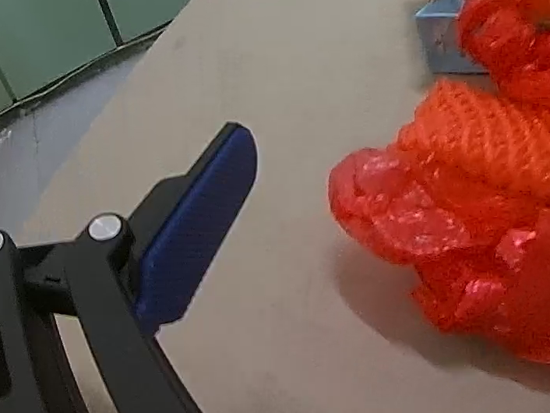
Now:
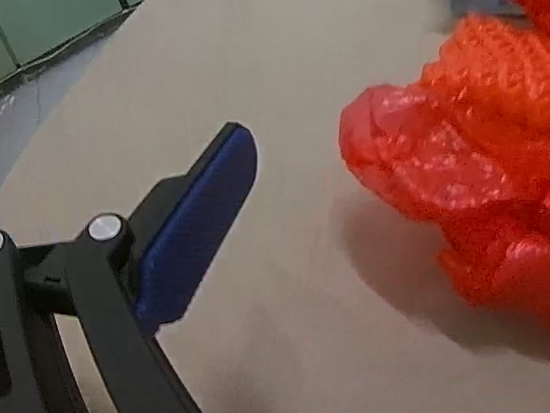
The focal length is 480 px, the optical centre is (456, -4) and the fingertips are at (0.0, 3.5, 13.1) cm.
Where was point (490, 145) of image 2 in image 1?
[452, 201]
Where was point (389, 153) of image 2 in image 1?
[370, 209]
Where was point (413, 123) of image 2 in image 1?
[388, 184]
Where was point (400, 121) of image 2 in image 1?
[378, 182]
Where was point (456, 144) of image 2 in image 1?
[424, 201]
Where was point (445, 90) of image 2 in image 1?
[416, 154]
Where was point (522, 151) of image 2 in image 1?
[480, 206]
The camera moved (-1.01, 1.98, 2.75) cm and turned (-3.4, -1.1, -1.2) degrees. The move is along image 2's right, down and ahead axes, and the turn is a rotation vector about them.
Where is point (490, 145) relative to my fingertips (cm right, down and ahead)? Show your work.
Match in image 1: (452, 201)
Lens distortion: large, but it mostly cancels out here
Without the rotation = (452, 201) rotated by (3.4, 1.1, 1.2) degrees = (457, 168)
Shift in x = 457 − 490 = -33 px
Pixels from centre = 457 − 456 = 1 px
Depth = (focal length × move right − pixels from centre × move ahead) / shift = (480 × (-1.01) − 1 × 2.75) / (-33) = (-484.8 − 2.75) / (-33) = -487.55 / (-33) = 14.8 cm
Right of the camera = (x − centre x) × depth / focal length = (490 − 456) × 14.8 / 480 = 1.0 cm
Down from the camera = (y − centre y) × depth / focal length = (145 − (-4)) × 14.8 / 480 = 4.6 cm
Offset = (right, down, depth) − fingertips = (1.0, 4.6, 14.8) − (0.0, 3.5, 13.1) = (1.0, 1.1, 1.7) cm
If I closed now, would that point be between the fingertips? maybe
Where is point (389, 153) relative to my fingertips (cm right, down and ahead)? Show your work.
Match in image 1: (370, 209)
Lens distortion: too large to triangulate
Estimated depth ≈ 13.7 cm
Right of the camera ≈ -2.0 cm
Down from the camera ≈ 4.7 cm
Offset = (right, down, depth) − fingertips = (-2.0, 4.7, 13.7) − (0.0, 3.5, 13.1) = (-2.0, 1.2, 0.6) cm
If I closed now, would that point be between the fingertips? maybe
